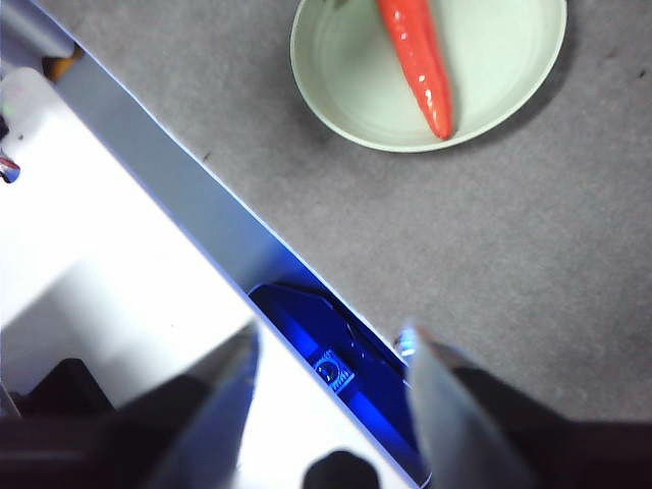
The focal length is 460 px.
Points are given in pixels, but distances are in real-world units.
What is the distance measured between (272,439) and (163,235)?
7.27 inches

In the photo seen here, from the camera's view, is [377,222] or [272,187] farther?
[272,187]

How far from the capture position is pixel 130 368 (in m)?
0.36

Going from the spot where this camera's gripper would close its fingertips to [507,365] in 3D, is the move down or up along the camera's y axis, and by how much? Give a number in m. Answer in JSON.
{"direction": "down", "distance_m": 0.052}

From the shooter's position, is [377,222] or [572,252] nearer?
[572,252]

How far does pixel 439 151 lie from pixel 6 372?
0.40m

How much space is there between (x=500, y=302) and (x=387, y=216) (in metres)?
0.10

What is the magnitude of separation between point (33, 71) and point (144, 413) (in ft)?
1.71

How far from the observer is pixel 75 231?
40.3cm

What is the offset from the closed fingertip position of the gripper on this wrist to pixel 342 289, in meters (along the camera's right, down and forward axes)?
(0.006, 0.008, 0.199)

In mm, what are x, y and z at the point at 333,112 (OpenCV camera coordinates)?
(0, -103, 362)

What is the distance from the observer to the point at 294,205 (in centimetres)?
35.8

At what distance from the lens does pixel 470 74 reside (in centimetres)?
34.5

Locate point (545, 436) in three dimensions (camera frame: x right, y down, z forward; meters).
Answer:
(0.029, 0.027, 0.064)

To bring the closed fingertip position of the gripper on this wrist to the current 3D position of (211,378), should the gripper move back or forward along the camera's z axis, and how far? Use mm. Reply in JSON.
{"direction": "back", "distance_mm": 40}

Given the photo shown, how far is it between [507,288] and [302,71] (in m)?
0.23

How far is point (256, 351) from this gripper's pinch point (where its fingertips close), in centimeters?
2.3

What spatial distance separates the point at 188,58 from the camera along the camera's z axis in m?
0.42

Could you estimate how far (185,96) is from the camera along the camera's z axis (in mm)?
408

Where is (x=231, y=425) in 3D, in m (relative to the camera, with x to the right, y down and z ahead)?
(-0.023, 0.041, 0.103)

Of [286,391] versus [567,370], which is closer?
[567,370]

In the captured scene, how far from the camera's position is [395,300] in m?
0.32

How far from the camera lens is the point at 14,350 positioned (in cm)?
39.0

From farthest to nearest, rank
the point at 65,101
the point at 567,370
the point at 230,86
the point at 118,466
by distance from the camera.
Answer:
the point at 65,101, the point at 230,86, the point at 567,370, the point at 118,466

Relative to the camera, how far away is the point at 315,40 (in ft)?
1.26

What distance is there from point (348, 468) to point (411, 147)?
0.690 ft

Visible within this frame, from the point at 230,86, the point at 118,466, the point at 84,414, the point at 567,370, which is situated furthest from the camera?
the point at 230,86
